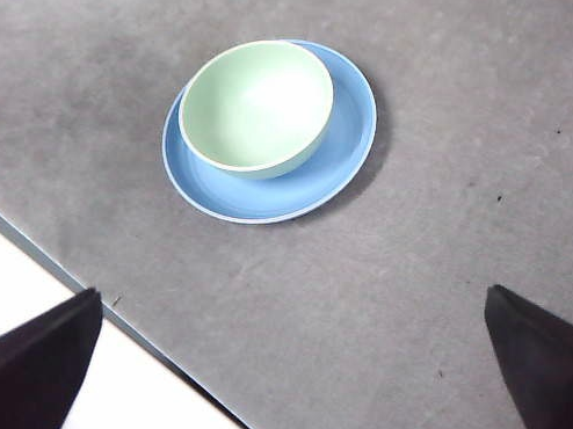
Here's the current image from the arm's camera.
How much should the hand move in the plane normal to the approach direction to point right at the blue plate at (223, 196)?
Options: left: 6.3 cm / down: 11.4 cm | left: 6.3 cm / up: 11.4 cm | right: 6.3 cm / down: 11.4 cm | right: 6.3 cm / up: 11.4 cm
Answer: left: 6.3 cm / down: 11.4 cm
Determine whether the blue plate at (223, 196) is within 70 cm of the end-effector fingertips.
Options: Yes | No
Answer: Yes
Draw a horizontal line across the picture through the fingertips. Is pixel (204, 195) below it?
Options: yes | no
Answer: no
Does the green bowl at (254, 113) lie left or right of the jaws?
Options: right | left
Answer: left
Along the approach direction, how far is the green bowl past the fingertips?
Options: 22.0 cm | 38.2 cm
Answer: 38.2 cm
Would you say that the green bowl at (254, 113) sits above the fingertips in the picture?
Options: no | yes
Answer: yes
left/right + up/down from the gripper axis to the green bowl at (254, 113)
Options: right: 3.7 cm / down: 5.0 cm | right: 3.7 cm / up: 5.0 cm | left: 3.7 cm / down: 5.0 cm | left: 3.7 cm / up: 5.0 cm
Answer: left: 3.7 cm / down: 5.0 cm
